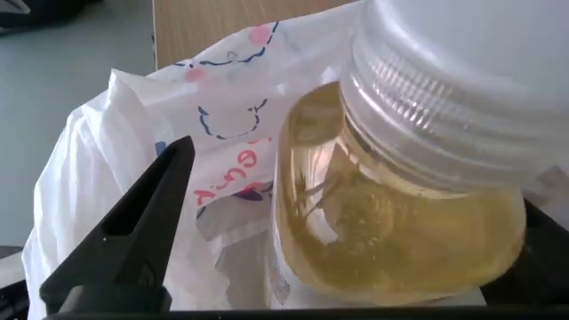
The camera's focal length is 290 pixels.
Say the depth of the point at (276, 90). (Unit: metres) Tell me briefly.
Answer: The distance from the camera to the point at (276, 90) is 0.152 m.
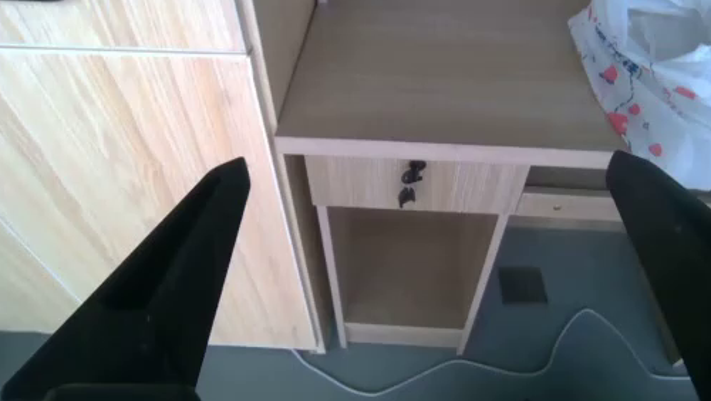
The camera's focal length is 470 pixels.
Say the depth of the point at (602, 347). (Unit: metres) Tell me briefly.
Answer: The distance from the camera to the point at (602, 347) is 1.035 m.
